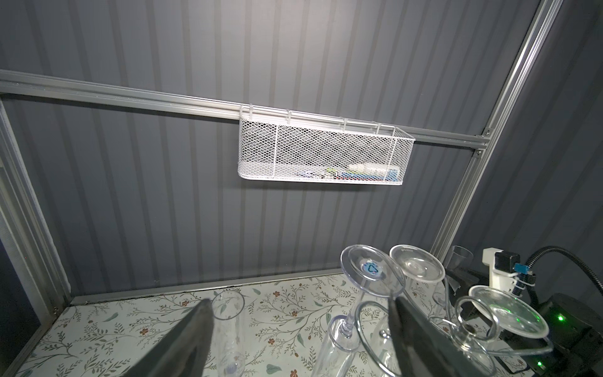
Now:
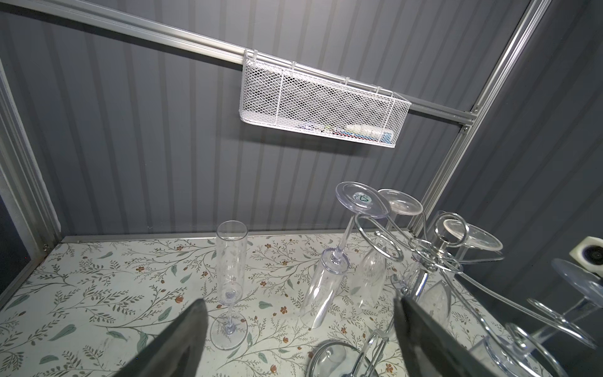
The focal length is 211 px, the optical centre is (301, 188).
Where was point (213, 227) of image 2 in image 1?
[219, 275]
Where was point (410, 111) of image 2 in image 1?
[415, 143]
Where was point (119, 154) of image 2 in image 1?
[125, 214]
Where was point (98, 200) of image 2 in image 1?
[106, 259]
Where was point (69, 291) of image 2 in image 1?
[71, 363]
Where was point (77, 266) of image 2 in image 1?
[81, 333]
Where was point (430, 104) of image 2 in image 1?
[436, 133]
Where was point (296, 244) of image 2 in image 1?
[307, 290]
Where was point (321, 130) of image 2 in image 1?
[322, 176]
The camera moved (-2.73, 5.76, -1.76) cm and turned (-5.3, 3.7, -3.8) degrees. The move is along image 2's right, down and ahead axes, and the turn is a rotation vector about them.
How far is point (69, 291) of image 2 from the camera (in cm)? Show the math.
Same point in image 1: (71, 363)
Lens distortion: small, but non-square pixels can throw off triangulation
Depth ≈ 42.3 cm
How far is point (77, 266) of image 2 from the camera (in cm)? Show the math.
Same point in image 1: (81, 333)
Lens distortion: small, but non-square pixels can throw off triangulation
Depth ≈ 46.5 cm
